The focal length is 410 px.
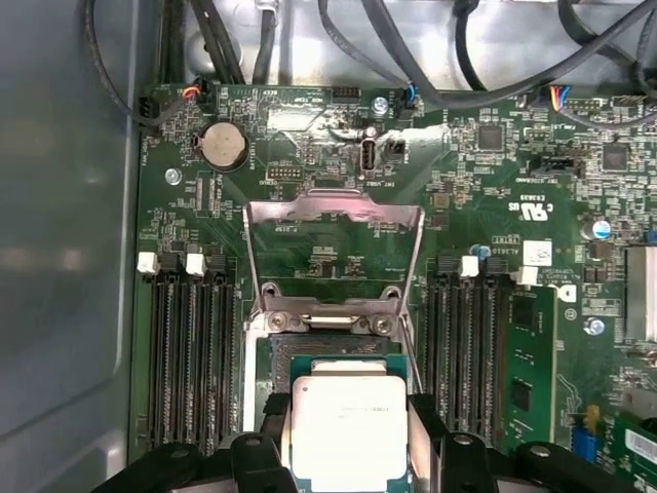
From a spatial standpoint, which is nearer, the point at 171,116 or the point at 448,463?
the point at 448,463

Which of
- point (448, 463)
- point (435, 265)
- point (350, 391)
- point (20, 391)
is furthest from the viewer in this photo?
point (435, 265)

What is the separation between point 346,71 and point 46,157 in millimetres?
137

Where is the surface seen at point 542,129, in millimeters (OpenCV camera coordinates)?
(101, -56, 188)

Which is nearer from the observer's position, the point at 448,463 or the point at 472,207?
the point at 448,463

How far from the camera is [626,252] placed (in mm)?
184

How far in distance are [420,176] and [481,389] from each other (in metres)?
0.100

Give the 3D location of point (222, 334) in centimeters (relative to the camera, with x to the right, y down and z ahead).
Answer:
(-4.7, 3.8, 18.4)

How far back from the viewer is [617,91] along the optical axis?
19.7 centimetres

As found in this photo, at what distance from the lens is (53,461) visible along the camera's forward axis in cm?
13.9

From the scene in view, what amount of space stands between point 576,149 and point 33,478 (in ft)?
0.812

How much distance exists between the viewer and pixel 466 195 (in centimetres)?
18.7

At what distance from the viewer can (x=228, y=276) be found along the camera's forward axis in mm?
185

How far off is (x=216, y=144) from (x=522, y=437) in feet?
0.591

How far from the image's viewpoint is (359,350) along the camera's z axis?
18.0cm

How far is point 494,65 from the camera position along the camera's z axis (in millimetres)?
201

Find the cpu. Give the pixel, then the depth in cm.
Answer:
(348, 425), 15.2 cm

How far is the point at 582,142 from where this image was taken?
0.188m
